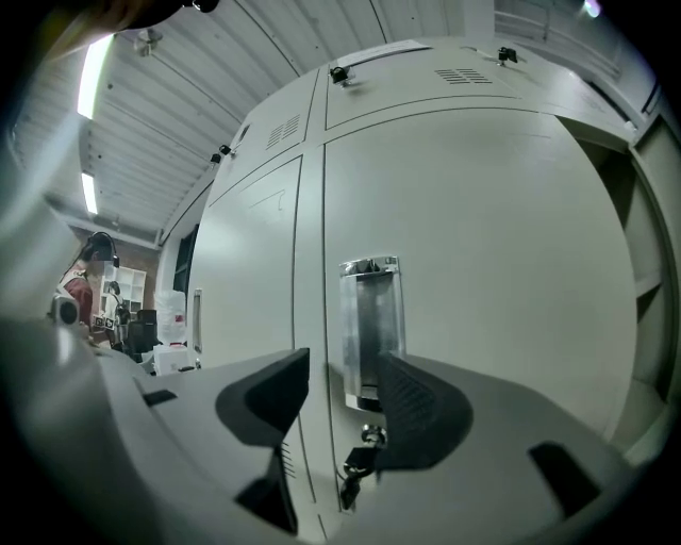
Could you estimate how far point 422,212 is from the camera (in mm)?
100

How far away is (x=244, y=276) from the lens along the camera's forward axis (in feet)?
0.546

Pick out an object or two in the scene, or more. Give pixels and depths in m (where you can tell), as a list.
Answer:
- key (356, 463)
- handle (371, 325): 0.101 m

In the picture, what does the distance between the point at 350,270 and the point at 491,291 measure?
0.092 meters

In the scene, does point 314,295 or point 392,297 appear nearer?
point 392,297

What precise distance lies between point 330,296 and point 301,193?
110 millimetres

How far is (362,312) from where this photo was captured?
0.346 ft

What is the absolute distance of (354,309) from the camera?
10.8 cm

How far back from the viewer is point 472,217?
8.6 cm

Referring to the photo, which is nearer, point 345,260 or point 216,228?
point 345,260

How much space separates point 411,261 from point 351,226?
52mm

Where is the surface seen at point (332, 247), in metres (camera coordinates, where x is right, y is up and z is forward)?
(-0.009, 0.021, 0.124)

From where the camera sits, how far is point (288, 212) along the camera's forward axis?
154 mm

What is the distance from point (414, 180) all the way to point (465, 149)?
0.056 metres

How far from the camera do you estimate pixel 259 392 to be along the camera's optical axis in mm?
48

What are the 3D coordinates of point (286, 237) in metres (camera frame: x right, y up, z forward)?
(-0.054, 0.035, 0.148)

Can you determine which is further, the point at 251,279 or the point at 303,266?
the point at 251,279

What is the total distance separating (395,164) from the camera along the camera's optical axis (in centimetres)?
11.5
